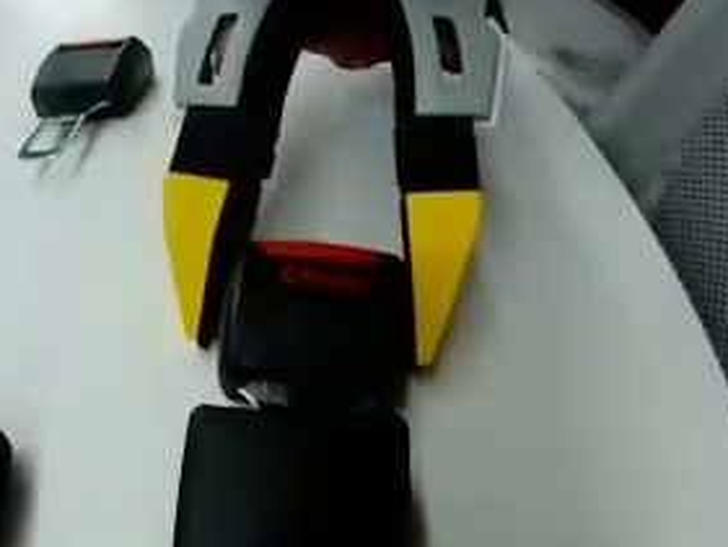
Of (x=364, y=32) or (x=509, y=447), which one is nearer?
(x=509, y=447)

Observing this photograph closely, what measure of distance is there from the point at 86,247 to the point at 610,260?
0.196 meters

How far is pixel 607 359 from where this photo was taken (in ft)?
0.566

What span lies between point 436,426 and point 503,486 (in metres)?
0.026

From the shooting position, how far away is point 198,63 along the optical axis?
0.157 meters

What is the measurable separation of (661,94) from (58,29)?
35.4 centimetres

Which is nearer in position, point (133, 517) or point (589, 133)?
point (133, 517)

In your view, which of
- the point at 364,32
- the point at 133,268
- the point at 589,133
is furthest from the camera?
the point at 589,133

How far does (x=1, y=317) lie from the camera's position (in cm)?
15.3

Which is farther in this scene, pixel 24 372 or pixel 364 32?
pixel 364 32

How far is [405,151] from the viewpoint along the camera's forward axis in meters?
0.149

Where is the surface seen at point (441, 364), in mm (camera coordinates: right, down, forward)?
(24, 27, 162)

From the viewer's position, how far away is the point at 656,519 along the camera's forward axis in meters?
0.138

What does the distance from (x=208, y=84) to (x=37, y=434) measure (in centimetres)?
11.7

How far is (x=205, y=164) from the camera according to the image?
0.152 meters

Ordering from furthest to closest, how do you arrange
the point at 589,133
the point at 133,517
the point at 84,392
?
the point at 589,133 > the point at 84,392 > the point at 133,517

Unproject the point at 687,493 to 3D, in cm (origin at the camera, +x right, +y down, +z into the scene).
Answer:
(10.8, 6.4, 14.4)

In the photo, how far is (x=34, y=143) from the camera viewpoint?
8.29 inches

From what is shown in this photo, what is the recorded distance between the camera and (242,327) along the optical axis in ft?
0.447

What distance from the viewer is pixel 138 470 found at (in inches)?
5.05

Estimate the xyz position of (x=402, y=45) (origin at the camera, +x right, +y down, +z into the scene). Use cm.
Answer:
(1.4, -7.3, 16.4)

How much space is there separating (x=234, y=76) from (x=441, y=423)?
11.8 centimetres

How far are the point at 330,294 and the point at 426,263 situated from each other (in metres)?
0.027
